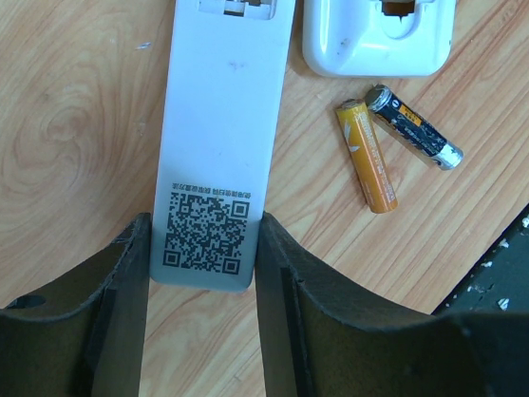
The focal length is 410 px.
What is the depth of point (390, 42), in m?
0.13
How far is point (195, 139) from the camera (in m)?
0.12
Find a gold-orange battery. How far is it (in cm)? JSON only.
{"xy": [366, 157], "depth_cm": 14.9}
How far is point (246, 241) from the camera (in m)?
0.13
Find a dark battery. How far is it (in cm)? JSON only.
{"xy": [413, 125], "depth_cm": 14.8}
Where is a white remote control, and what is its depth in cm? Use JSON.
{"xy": [226, 112], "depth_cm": 12.3}
